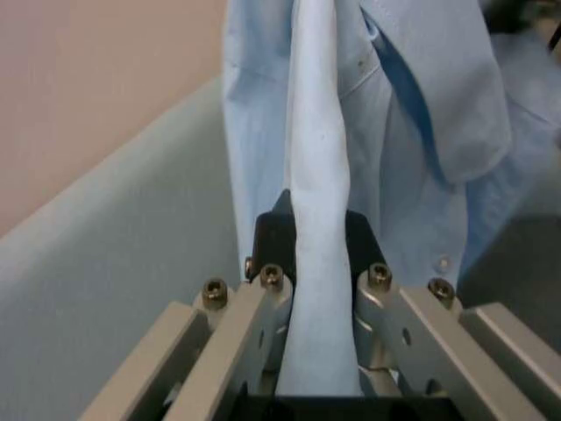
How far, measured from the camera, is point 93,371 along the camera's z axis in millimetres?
431

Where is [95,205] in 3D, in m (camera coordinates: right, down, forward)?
(-0.289, -0.007, 0.448)

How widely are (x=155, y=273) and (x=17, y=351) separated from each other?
191 millimetres

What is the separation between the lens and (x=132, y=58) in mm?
594

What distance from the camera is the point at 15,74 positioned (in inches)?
18.08

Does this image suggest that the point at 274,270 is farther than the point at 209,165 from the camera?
No

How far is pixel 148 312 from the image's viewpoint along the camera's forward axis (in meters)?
0.495

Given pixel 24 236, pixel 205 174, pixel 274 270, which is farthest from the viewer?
pixel 205 174

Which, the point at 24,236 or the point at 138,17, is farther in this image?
the point at 138,17

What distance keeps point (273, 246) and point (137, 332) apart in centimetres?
45.8

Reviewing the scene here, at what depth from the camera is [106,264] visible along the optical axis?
1.466 feet

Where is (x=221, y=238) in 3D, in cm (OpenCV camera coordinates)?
(-12.2, 4.2, 61.2)

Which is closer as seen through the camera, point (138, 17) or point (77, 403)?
point (77, 403)

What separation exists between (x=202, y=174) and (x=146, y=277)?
0.179m

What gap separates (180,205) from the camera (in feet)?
1.763

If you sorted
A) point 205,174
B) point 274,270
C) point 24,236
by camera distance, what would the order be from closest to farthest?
point 274,270, point 24,236, point 205,174

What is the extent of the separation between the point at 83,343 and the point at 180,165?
266 mm

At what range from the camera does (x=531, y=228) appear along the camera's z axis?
512 millimetres

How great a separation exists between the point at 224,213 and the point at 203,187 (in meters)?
0.066

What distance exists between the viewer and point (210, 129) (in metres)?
0.586

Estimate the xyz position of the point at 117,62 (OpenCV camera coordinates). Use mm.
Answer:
(-324, -227, 572)

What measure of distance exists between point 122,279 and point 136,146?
17.9cm

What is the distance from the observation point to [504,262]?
0.490 metres
